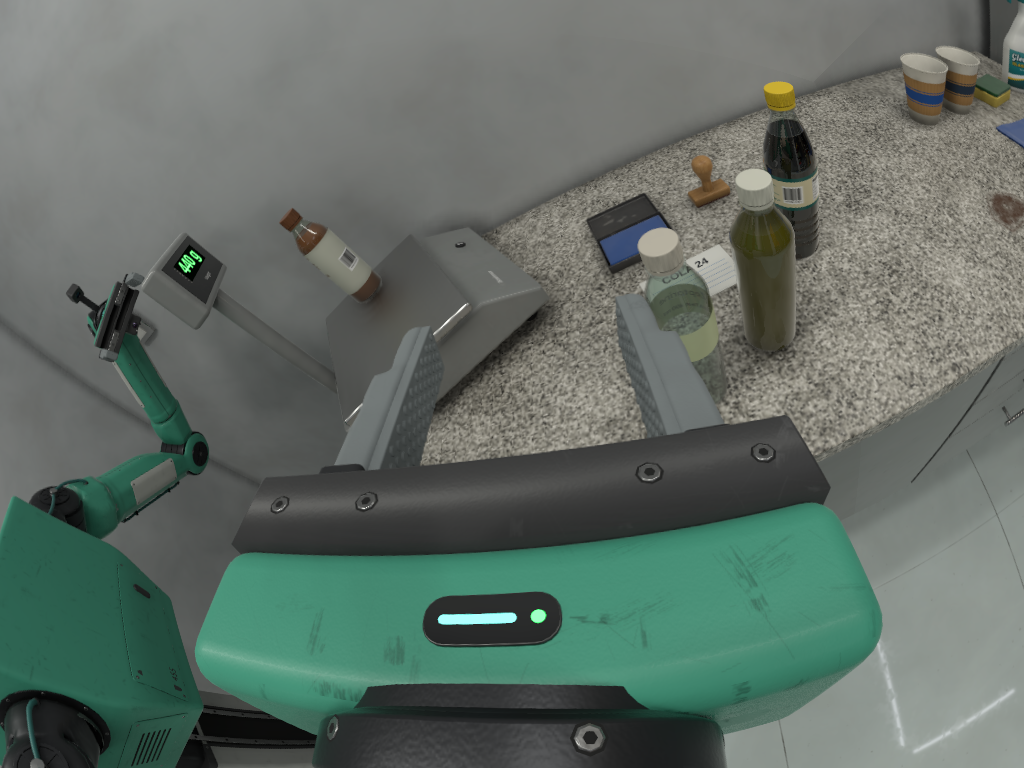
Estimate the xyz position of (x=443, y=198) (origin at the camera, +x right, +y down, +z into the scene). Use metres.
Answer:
(-0.126, -0.340, 0.765)

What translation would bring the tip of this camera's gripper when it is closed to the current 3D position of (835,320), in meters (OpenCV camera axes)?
(0.359, -0.053, 0.245)

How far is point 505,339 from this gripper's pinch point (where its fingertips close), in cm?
48.8

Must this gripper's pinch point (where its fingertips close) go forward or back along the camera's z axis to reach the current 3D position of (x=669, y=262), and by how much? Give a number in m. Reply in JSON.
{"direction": "forward", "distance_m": 0.132}

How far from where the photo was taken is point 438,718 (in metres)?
0.037

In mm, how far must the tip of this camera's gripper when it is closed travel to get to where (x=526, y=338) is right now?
468

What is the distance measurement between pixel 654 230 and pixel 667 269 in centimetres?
3.2

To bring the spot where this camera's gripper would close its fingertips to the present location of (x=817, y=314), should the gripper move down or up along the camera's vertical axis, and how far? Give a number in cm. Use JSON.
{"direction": "up", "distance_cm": 6.1}

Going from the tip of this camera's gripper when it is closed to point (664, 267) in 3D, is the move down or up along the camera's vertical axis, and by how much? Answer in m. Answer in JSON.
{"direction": "up", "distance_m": 0.064}

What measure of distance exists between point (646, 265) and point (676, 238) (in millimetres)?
31

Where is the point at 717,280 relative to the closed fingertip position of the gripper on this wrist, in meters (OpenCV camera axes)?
(0.255, -0.112, 0.351)

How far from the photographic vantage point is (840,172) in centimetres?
49.3

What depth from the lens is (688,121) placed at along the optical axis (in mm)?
677

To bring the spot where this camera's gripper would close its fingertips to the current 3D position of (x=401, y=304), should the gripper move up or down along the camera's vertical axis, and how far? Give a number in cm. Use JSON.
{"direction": "up", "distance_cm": 9.8}

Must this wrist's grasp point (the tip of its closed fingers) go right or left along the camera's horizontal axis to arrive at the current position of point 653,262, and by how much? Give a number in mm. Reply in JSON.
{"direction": "right", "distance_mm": 96}

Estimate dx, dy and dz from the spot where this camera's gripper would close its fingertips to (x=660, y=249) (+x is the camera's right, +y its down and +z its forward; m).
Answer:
(0.099, -0.076, 0.130)

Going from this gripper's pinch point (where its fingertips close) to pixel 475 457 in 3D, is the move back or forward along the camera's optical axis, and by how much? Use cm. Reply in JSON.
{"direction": "forward", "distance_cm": 40.0}

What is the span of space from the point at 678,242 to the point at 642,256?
28mm

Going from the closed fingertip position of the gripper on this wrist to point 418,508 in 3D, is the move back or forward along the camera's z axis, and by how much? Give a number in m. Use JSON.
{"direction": "back", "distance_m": 0.090}

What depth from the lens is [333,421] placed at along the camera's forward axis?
1.252 m
